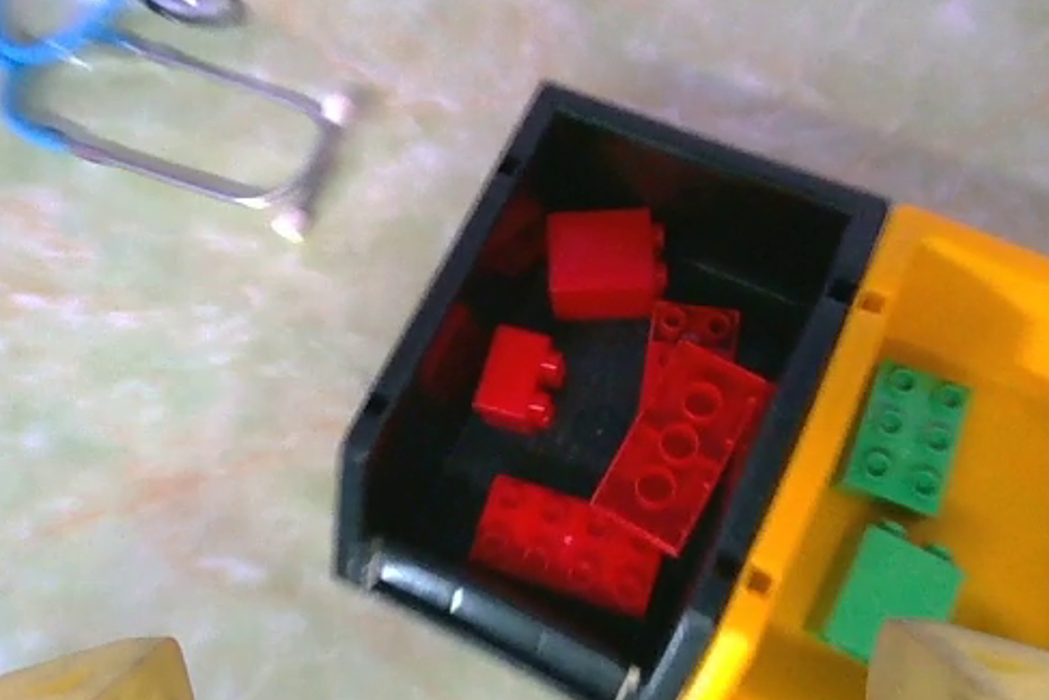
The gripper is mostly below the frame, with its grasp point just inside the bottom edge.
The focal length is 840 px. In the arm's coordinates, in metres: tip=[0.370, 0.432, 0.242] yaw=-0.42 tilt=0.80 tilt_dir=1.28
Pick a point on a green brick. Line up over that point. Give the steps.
Green brick: pixel (901, 457)
Spot straight below the gripper: (606, 658)
Error right in the picture ≈ 0.104 m
Error up in the picture ≈ 0.062 m
Picture right, in the arm's axes = (cos(yaw), sin(yaw)) = (cos(-0.42), sin(-0.42)) = (0.913, -0.408)
Picture up, in the arm's axes = (-sin(yaw), cos(yaw)) = (0.408, 0.913)
Move = error right × picture right + error up × picture up = 0.104 × (0.913, -0.408) + 0.062 × (0.408, 0.913) = (0.120, 0.014) m
New position = tip + move = (0.370, 0.432) + (0.120, 0.014) = (0.490, 0.446) m
Distance to move = √(0.120² + 0.014²) = 0.121 m
Already lined up (within 0.02 m)? 0.121 ≥ 0.02, so no
